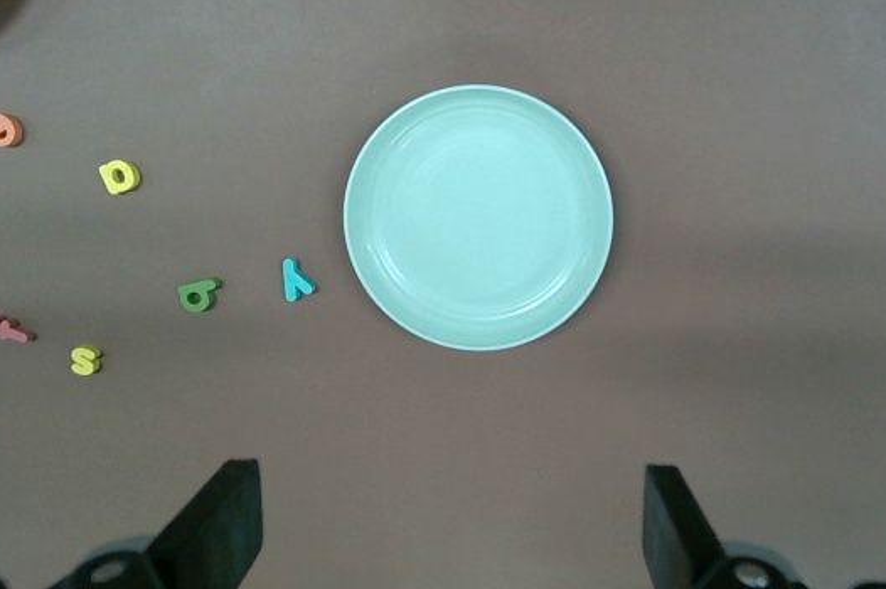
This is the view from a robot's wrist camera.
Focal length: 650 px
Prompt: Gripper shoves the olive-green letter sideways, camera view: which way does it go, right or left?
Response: left

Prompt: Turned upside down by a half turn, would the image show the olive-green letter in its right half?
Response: yes

